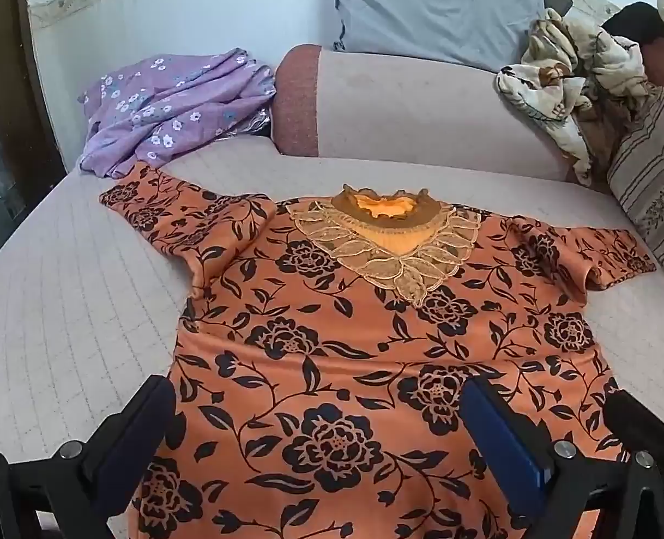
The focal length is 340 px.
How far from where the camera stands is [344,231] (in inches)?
17.25

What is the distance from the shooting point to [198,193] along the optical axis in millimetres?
519

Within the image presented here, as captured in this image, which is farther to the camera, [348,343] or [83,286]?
[83,286]

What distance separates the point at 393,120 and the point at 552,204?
0.376 metres

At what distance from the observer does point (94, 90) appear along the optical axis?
2.329ft

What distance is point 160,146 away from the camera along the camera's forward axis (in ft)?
1.923

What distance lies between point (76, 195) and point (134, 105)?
0.239 m

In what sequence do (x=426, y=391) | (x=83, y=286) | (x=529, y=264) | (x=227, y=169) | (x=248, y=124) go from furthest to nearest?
(x=248, y=124) > (x=227, y=169) > (x=529, y=264) > (x=83, y=286) > (x=426, y=391)

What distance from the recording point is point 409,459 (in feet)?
0.727

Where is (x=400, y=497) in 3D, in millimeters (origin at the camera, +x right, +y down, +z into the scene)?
(52, 164, 200)

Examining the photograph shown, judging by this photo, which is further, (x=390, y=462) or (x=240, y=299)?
(x=240, y=299)

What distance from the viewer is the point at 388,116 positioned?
639mm

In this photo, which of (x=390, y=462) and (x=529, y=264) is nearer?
(x=390, y=462)

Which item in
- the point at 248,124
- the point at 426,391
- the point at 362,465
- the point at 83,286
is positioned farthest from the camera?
the point at 248,124

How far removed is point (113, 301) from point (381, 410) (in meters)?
0.327

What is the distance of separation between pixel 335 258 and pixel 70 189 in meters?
0.626

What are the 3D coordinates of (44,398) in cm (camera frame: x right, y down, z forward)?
(-29.8, 13.2, 23.6)

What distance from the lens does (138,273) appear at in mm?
384

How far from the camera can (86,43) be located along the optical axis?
69.1 centimetres

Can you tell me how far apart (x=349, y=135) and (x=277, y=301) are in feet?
1.491

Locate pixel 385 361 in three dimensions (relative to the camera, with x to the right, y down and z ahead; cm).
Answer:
(4.7, 8.0, 28.6)

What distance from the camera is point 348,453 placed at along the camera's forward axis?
22.7 centimetres

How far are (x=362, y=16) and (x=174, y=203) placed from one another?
2.019 ft
